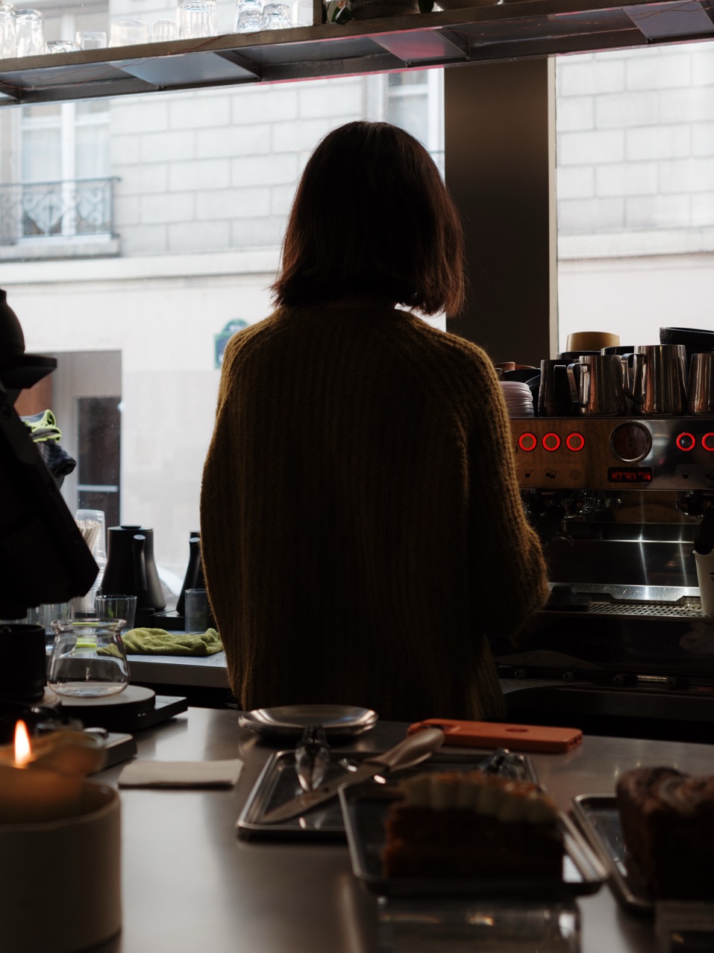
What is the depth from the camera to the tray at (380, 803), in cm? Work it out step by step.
Opposite edges: (346, 837), (588, 846)
Actual span across the line of sight ≈ 15.9 cm
Span in the image = sqrt((588 - 346)^2 + (846 - 837)^2) = 242 px
Focal length ≈ 1590 px
Depth = focal length * actual span / span in the image = 1590 * 15.9 / 242 = 104.5 cm
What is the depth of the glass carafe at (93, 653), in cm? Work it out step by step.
Opposite edges: (49, 670), (128, 670)
Actual span across the line of sight ≈ 8.2 cm
Span in the image = 128 - 49 = 79 px
Depth = focal length * actual span / span in the image = 1590 * 8.2 / 79 = 165.0 cm
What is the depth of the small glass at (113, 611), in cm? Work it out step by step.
Opposite edges: (94, 609), (136, 609)
Actual span across the line of sight ≈ 7.8 cm
Span in the image = 136 - 94 = 42 px
Depth = focal length * actual span / span in the image = 1590 * 7.8 / 42 = 295.3 cm
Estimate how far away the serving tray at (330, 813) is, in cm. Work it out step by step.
Opposite edges: (256, 781), (537, 781)
Actual span across the line of sight ≈ 21.9 cm
Span in the image = 537 - 256 = 281 px
Depth = focal length * actual span / span in the image = 1590 * 21.9 / 281 = 123.9 cm
